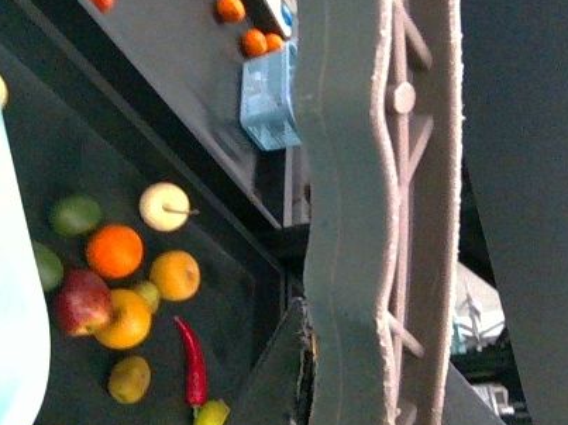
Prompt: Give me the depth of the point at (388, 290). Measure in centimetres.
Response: ~6.4 cm

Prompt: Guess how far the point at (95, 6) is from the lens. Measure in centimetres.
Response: ~87.0 cm

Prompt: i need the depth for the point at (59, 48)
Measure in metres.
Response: ~0.767 m

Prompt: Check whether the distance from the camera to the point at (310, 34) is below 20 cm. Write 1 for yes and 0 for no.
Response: 1

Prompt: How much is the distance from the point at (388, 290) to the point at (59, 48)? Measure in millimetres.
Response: ~807 mm

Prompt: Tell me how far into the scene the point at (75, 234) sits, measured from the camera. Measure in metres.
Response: ~0.779 m

